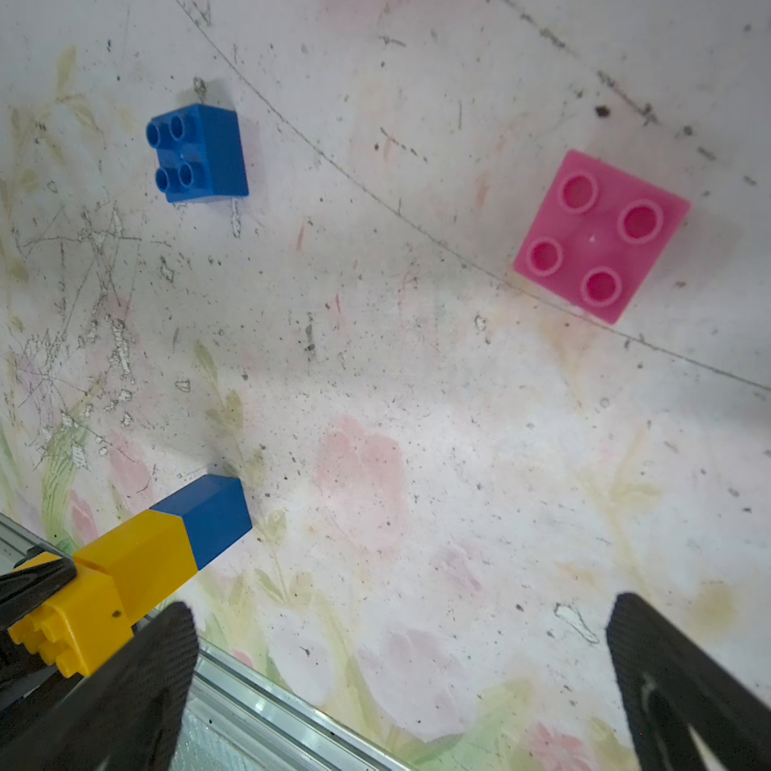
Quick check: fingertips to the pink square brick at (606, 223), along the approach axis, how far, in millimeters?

~53 mm

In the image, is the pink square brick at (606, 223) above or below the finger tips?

above

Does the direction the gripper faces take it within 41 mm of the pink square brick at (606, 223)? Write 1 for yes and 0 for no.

0

